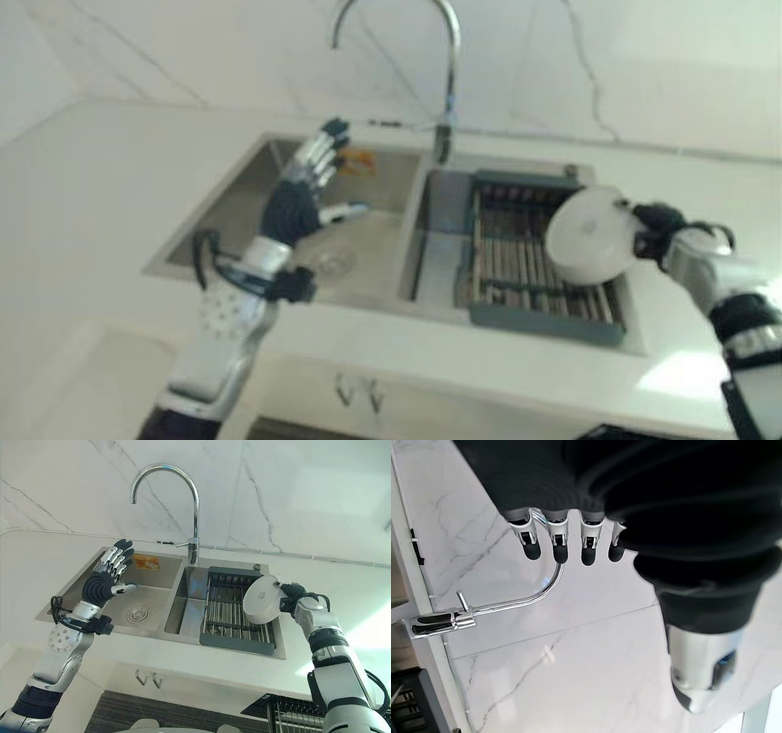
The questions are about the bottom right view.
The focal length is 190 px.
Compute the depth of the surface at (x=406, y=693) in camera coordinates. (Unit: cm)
32.2

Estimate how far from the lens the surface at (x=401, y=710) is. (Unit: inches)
12.8

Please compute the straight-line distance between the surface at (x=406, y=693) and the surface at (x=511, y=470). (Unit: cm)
44.4

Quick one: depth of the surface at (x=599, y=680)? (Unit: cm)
69.9

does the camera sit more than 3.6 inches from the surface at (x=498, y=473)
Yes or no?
no

